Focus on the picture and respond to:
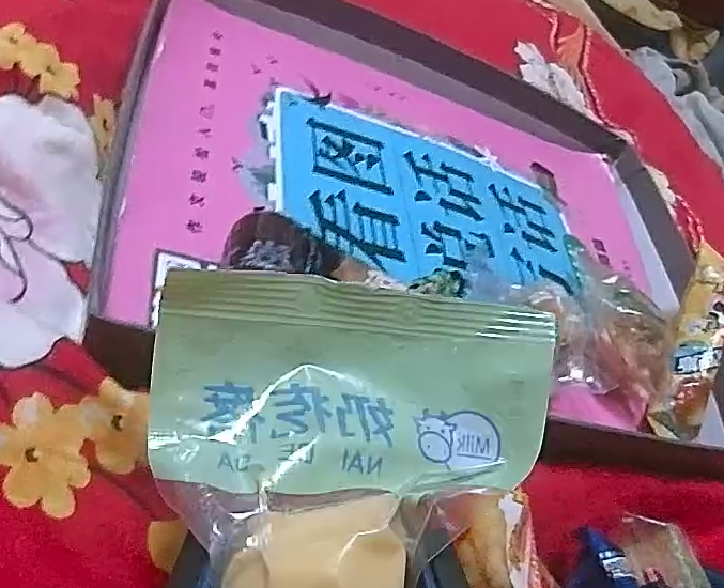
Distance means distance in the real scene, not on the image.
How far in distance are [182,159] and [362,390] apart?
0.483 feet

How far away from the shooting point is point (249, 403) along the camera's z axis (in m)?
0.113

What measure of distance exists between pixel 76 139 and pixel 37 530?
0.425ft

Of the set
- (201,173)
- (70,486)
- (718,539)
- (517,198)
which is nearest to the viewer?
(70,486)

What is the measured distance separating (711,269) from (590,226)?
0.080 m

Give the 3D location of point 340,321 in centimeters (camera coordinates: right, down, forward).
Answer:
(-0.4, 0.5, 12.0)

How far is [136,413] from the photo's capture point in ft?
0.487

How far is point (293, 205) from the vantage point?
24.7cm

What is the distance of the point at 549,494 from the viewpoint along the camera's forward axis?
211 mm

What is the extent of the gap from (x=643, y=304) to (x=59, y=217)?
0.236 meters

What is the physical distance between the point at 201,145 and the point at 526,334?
16.0cm

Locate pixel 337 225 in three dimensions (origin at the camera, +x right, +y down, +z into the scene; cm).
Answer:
(-0.9, -2.6, 25.2)

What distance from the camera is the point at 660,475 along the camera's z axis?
0.249m

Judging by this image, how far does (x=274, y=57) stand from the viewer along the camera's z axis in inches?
11.90

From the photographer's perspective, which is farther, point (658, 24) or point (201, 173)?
point (658, 24)

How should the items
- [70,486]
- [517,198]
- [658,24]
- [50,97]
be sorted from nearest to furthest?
[70,486]
[50,97]
[517,198]
[658,24]

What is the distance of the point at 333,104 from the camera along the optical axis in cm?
30.4

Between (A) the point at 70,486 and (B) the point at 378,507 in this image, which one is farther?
(A) the point at 70,486

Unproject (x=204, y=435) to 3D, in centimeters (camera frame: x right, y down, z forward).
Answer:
(-2.7, 2.4, 11.0)

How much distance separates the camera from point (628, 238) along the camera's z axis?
0.373 metres

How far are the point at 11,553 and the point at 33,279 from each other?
8.5 cm

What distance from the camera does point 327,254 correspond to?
8.00 inches

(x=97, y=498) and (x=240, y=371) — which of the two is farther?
(x=97, y=498)
